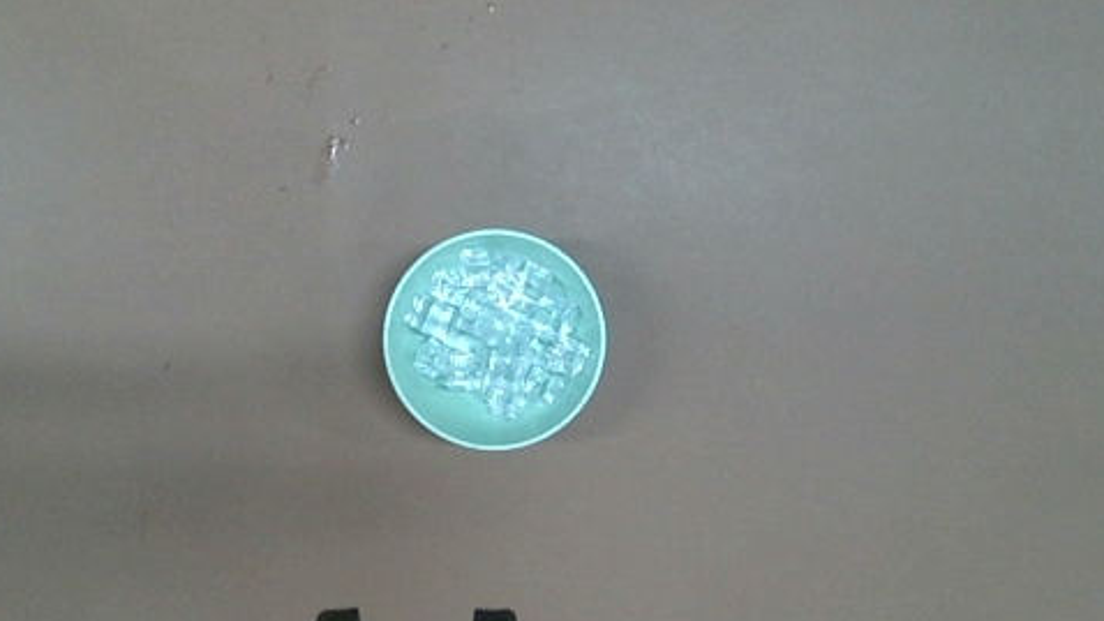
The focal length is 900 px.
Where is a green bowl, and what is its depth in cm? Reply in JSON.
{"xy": [456, 416], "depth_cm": 57.0}
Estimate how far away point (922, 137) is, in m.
0.57
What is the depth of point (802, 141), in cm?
57.5
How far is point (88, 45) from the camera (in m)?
0.57
